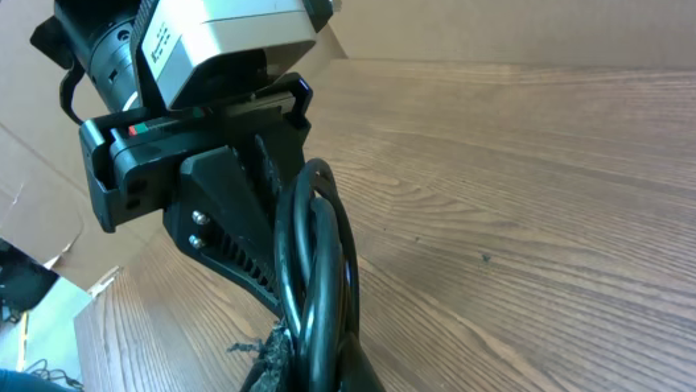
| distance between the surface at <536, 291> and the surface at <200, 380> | 42.1 centimeters |
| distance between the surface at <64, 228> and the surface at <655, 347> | 89.4 centimeters |
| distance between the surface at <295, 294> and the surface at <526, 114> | 55.4 centimeters |
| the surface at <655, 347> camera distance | 33.5 centimeters |
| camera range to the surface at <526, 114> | 57.1 centimeters |
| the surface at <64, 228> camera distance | 78.2 centimeters |
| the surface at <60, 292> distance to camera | 296.5 centimeters |
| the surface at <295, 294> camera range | 9.1 centimeters |
